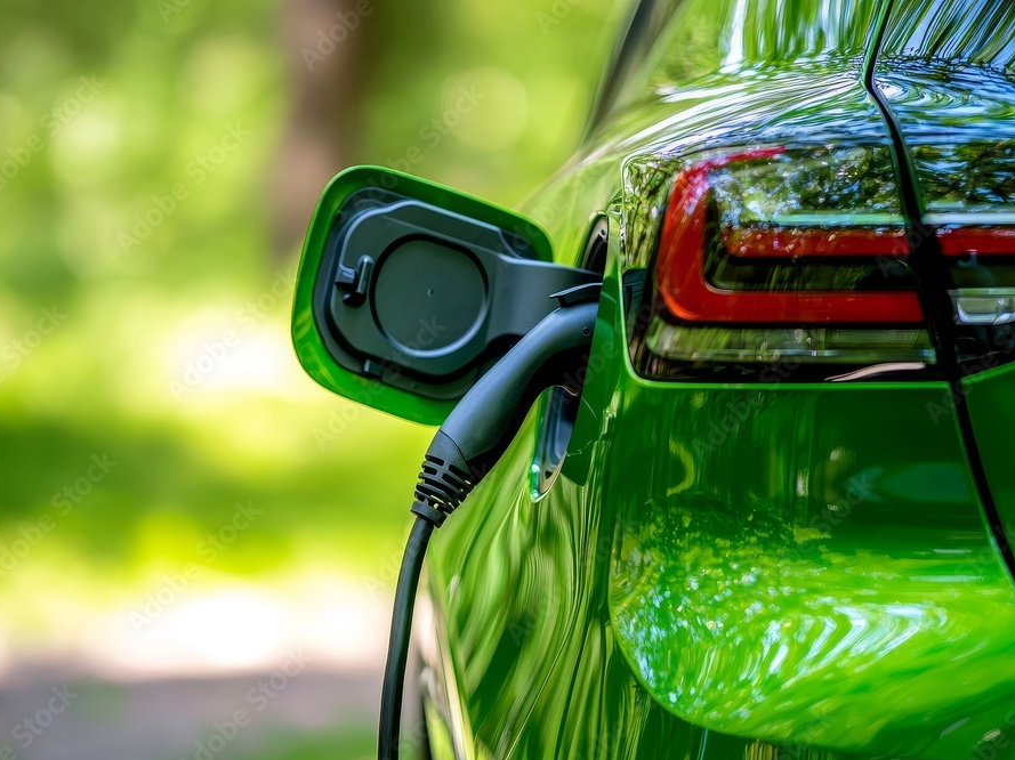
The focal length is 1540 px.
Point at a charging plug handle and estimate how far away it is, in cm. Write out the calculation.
Position in the image: (501, 407)
Edges: (415, 512), (588, 302)
Size in the image = √((588 - 415)² + (512 - 302)²) = 272 px
Real size ≈ 16.9 cm
Depth = focal length × real size / size in the image = 1540 × 16.9 / 272 = 95.7 cm
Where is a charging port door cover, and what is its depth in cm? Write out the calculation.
Position in the image: (417, 290)
Edges: (293, 317), (597, 274)
Size in the image = √((597 - 293)² + (317 - 274)²) = 307 px
Real size ≈ 20.6 cm
Depth = focal length × real size / size in the image = 1540 × 20.6 / 307 = 103.3 cm
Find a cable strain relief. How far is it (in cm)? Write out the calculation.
Position in the image: (442, 478)
Edges: (436, 525), (448, 436)
Size in the image = √((448 - 436)² + (525 - 436)²) = 90 px
Real size ≈ 5.8 cm
Depth = focal length × real size / size in the image = 1540 × 5.8 / 90 = 99.2 cm
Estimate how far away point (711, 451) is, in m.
0.780
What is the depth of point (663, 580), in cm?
78.5
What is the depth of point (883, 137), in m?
0.776
